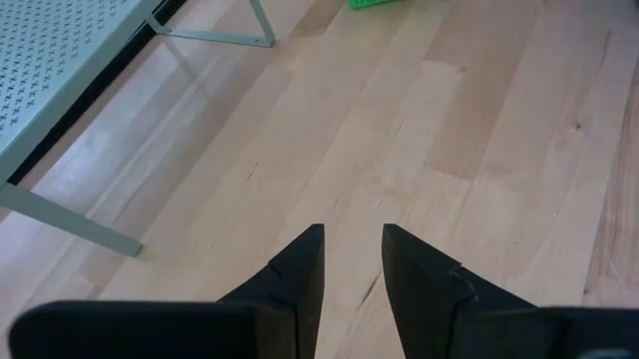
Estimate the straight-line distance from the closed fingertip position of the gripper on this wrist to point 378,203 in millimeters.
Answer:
192

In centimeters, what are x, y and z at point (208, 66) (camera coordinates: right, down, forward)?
(-16.0, -16.3, 45.0)

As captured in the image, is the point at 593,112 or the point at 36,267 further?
the point at 36,267

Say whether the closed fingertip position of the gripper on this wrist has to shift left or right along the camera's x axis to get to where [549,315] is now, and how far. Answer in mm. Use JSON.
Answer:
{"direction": "right", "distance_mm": 17}

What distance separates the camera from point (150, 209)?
0.357 metres

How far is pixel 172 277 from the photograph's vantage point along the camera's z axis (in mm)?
311

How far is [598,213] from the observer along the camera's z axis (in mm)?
251

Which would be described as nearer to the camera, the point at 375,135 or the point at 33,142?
the point at 33,142

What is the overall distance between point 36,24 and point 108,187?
0.178 m

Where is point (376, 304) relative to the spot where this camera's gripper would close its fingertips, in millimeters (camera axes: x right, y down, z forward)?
(33, 79, 148)

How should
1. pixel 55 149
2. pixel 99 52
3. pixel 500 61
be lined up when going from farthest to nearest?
pixel 55 149, pixel 500 61, pixel 99 52

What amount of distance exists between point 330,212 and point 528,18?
31.3 cm

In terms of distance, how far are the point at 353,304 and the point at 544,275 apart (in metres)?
0.146

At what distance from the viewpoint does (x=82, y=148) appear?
433 millimetres

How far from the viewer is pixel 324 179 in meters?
0.322

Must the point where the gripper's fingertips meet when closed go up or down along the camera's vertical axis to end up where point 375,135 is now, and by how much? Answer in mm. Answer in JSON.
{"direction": "up", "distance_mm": 68}

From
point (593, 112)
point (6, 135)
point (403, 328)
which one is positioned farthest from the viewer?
point (593, 112)

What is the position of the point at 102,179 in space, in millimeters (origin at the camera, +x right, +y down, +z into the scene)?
(-272, -5, 397)

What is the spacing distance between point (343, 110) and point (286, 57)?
12.7cm

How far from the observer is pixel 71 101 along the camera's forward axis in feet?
0.783

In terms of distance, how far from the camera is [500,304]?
0.189 feet

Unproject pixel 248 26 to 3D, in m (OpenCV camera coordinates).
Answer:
(-0.109, -0.230, 0.473)

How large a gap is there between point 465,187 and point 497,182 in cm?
2.7

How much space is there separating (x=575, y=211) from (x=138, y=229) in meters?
0.412

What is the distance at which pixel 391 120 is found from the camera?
33.7 centimetres

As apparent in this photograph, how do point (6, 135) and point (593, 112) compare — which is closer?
point (6, 135)

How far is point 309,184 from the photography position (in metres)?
0.324
